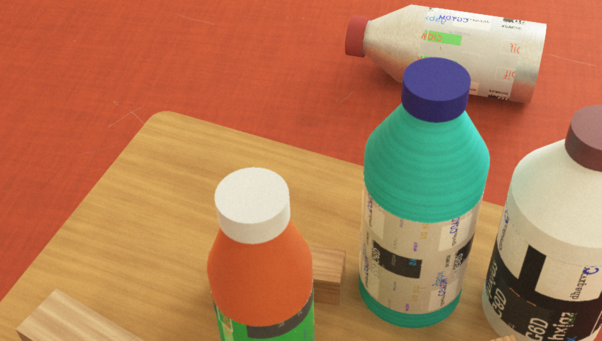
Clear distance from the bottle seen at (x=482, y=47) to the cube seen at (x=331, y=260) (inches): 6.5
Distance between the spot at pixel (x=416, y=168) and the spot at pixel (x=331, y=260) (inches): 4.3
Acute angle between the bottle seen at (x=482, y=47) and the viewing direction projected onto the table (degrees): 72
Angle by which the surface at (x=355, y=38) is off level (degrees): 60
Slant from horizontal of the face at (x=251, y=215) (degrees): 0
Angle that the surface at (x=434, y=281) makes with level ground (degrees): 90
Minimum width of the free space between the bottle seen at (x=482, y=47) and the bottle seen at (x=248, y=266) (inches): 8.6
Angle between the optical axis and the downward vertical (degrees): 43
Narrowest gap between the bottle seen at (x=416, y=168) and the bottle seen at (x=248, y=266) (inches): 1.8
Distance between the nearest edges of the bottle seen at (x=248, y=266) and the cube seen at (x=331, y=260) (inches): 1.1
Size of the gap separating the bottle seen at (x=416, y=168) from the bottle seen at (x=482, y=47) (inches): 5.2
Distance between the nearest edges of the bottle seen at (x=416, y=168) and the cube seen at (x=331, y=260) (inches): 0.3
